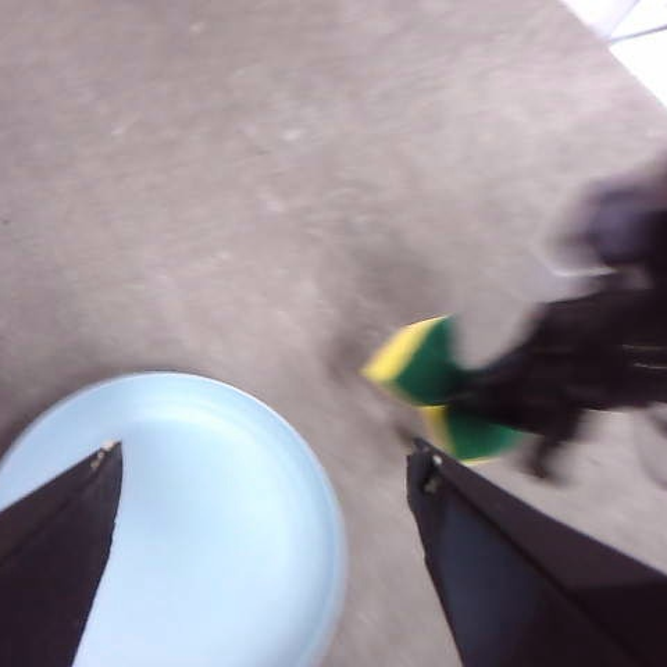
(1) Along the gripper's pointing direction, how far is the fingertip plane from the plate near column 200, row 528? In inches, please. Just the number.
Solution: 7.7
(2) Report the plate near column 200, row 528's offset above or below the gripper's aim line in the end effector's frame. In inches, please. Just the number. Count up as positive.
Solution: -6.6
(3) From the wrist camera view, how far is the cloth near column 434, row 391 from the fingertips? In inches, please. Just the number.
Solution: 12.4
(4) State the lateral offset of the plate near column 200, row 528 with respect to the gripper tips. In inches, please. Just the number. Use signs: + is right.
Solution: -1.5
